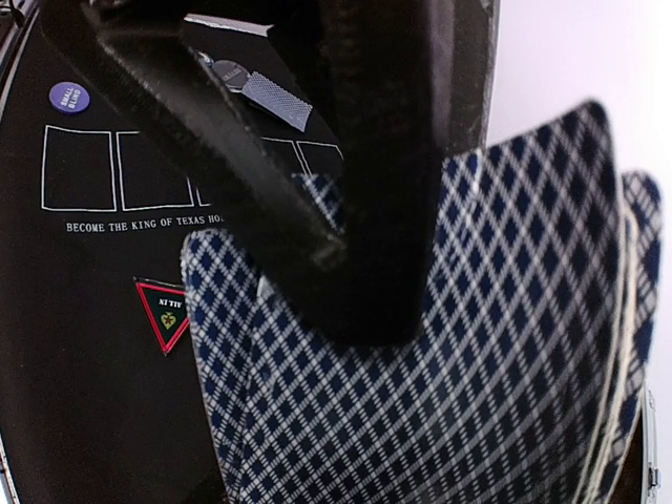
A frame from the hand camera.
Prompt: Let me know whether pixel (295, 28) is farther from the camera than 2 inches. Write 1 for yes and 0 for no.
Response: 1

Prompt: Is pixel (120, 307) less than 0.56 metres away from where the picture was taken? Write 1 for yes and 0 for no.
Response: 1

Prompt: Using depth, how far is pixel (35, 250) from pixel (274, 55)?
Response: 474 millimetres.

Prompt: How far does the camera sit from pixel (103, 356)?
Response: 218 millimetres.

